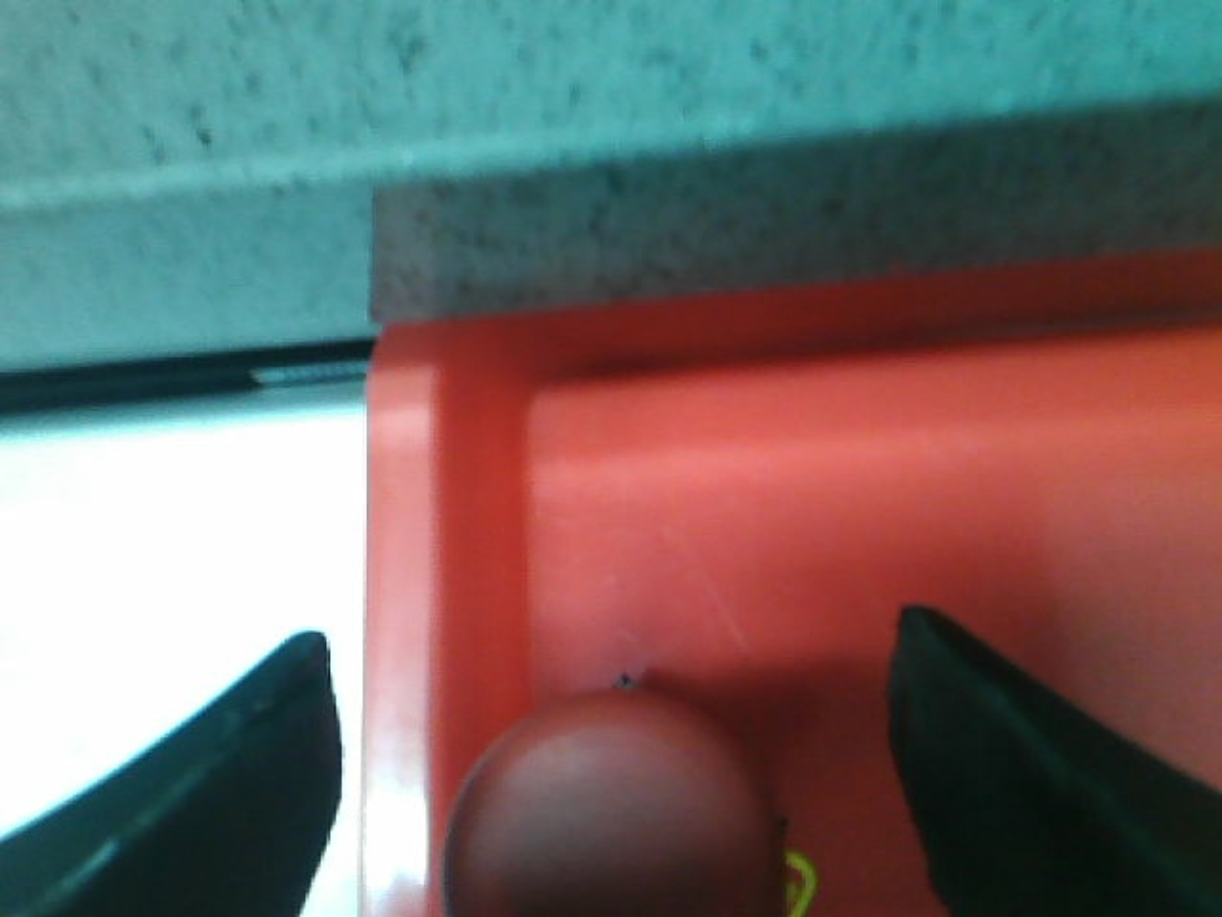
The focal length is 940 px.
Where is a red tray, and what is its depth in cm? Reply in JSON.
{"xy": [697, 495], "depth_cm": 18.3}
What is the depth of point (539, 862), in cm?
9.8
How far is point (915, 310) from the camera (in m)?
0.167
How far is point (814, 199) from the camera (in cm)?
11.5
